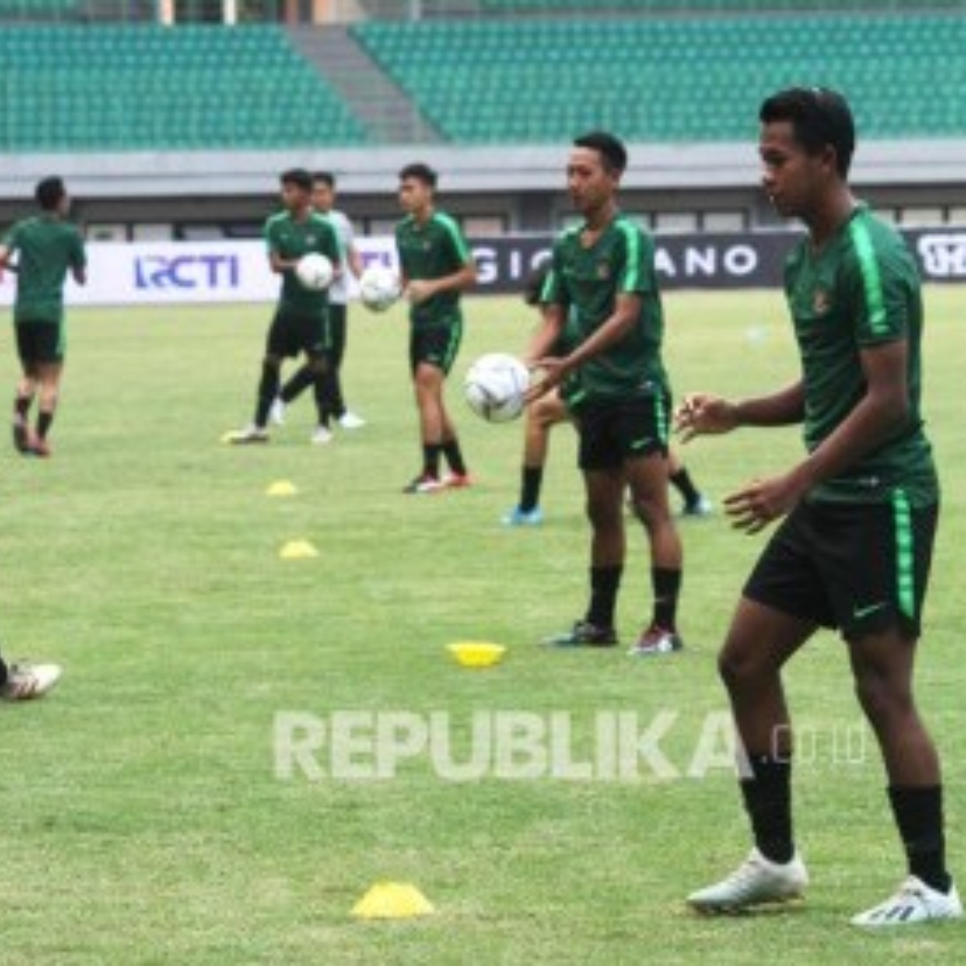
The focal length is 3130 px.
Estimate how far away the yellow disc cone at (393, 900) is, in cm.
786.3
